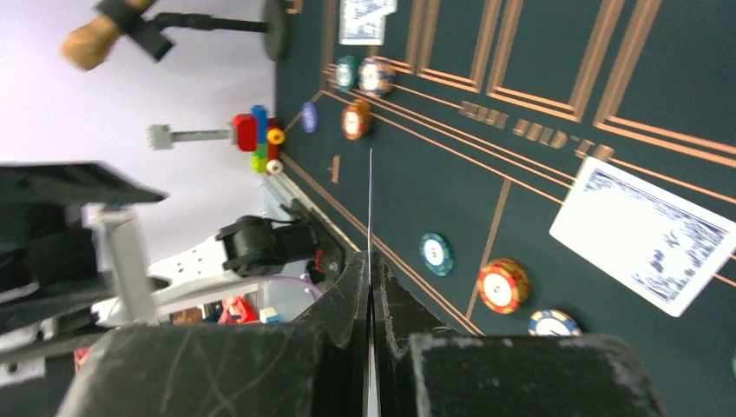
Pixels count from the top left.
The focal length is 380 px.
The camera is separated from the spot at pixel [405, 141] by 41cm.
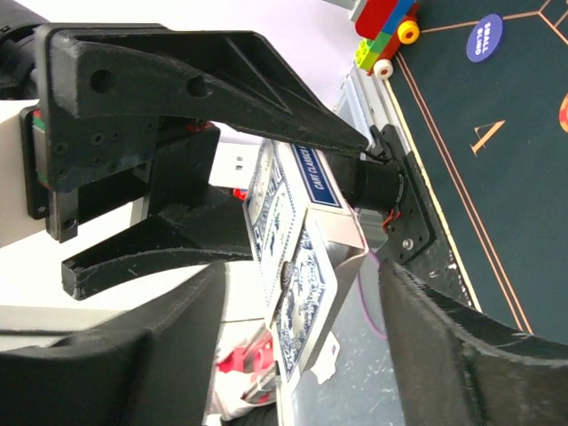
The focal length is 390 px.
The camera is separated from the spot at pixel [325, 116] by 18cm.
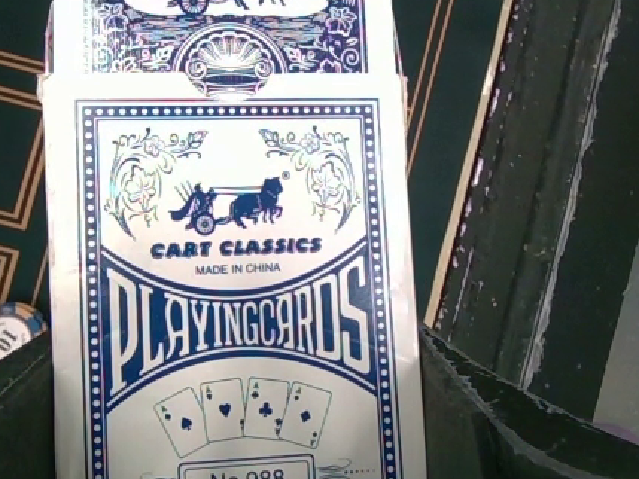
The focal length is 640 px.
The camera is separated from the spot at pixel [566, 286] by 41cm.
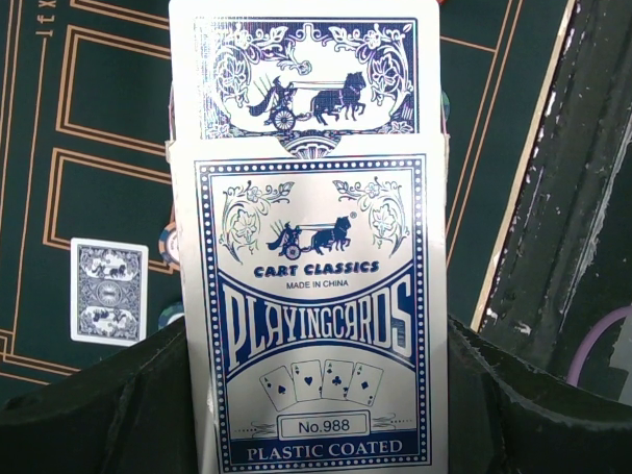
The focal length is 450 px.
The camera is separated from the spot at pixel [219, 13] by 10cm.
